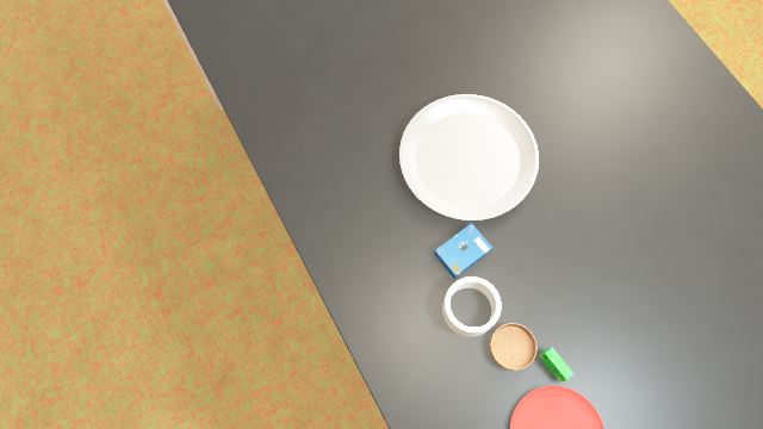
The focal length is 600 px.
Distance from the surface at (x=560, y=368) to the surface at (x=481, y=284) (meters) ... 0.182 m
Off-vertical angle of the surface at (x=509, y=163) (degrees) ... 90 degrees
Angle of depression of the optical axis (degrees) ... 70 degrees
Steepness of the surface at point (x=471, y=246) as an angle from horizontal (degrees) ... 0 degrees
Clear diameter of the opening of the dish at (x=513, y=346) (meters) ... 0.073 m
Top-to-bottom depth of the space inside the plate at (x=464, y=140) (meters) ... 0.018 m
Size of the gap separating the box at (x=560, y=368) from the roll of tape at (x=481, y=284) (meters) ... 0.090 m
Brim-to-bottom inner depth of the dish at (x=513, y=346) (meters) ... 0.017 m
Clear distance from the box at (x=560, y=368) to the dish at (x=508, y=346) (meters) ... 0.009 m
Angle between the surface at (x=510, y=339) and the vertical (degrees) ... 90 degrees
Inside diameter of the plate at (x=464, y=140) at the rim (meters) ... 0.246 m
